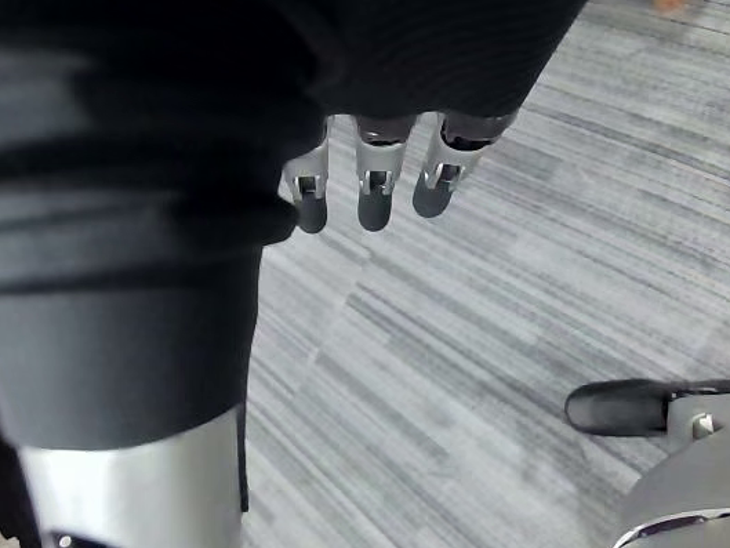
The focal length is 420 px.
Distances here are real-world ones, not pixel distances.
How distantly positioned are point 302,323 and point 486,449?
363 millimetres

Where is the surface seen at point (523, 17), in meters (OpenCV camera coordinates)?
(0.026, -0.042, 0.075)

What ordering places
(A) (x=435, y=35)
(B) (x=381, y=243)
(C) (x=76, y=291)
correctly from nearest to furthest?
(C) (x=76, y=291), (A) (x=435, y=35), (B) (x=381, y=243)

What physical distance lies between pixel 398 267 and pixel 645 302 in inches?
12.94

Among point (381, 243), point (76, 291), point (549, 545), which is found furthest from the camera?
point (381, 243)

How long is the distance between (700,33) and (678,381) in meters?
0.439

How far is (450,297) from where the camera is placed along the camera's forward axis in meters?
0.644

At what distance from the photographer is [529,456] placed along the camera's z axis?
1.833ft

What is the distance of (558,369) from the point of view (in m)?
0.571

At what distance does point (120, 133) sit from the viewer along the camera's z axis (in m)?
0.043

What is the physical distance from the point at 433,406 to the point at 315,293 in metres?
0.282

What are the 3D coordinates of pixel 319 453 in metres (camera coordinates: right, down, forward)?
(-0.078, 0.307, 0.689)

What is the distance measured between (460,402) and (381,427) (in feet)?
0.432

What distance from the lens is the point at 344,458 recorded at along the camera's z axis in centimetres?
66.8

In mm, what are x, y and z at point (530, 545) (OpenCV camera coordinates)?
(214, 353, 536)

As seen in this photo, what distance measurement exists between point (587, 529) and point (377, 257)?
0.470 meters

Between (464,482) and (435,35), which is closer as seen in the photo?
(435,35)

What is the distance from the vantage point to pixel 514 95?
0.101 metres

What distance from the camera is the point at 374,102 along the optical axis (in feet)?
0.286

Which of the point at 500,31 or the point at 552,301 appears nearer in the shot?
the point at 500,31

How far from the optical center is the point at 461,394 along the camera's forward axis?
612 millimetres

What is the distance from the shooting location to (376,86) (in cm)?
8.1

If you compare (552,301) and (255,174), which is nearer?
(255,174)
